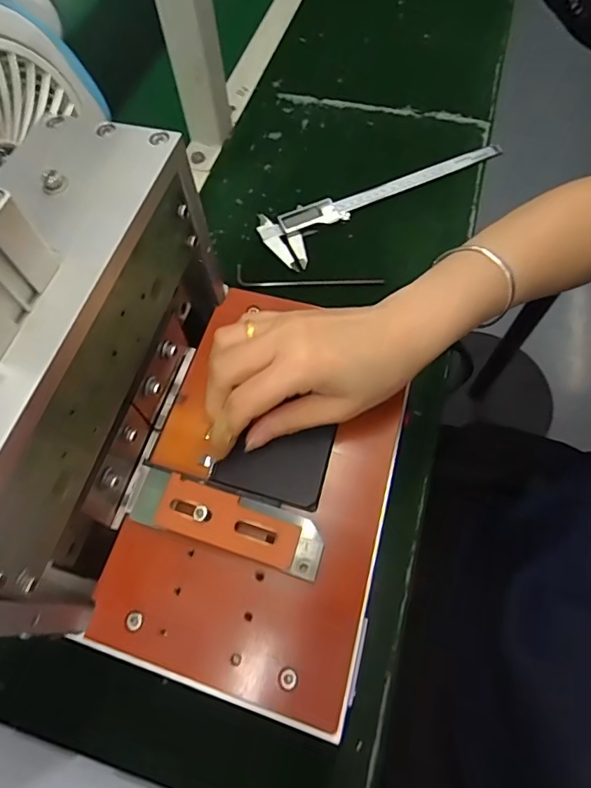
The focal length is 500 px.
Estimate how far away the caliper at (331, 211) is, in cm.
54.1
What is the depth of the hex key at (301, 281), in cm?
49.8
